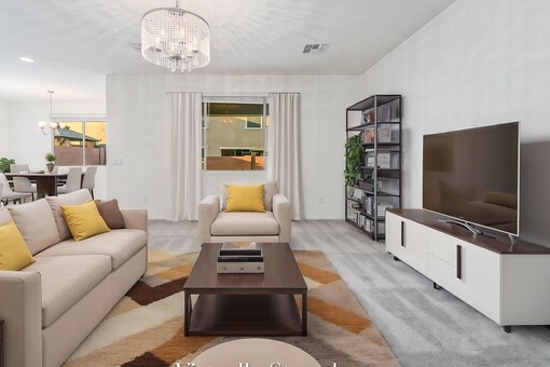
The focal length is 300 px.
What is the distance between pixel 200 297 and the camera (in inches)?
91.4

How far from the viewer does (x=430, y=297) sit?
2681 mm

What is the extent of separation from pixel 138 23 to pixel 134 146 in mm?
2609

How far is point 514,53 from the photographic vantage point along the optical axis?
253 centimetres

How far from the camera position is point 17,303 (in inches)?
50.7

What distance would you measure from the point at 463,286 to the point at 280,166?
11.8ft

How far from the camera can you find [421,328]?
219cm

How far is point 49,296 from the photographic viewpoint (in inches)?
59.1

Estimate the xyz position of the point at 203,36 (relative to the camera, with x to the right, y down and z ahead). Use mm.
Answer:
(-694, -1415, 2762)

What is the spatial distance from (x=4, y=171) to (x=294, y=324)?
712 cm

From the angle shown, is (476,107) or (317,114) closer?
(476,107)

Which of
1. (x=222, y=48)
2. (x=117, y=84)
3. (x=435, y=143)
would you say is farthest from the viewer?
(x=117, y=84)

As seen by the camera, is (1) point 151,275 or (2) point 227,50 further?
(2) point 227,50

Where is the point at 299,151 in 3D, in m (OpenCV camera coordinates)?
(0.43, -0.61, 5.64)

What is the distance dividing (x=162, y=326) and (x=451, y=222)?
2664mm

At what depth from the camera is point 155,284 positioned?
269 cm

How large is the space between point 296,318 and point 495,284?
1321 mm

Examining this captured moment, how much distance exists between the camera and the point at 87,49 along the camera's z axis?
13.2 feet

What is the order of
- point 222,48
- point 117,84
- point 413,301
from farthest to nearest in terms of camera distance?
point 117,84, point 222,48, point 413,301

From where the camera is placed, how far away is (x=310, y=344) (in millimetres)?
1900

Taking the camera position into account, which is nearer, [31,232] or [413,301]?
[31,232]

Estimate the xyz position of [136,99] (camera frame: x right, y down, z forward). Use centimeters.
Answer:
(-259, -156, 532)

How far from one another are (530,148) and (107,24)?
14.1 feet
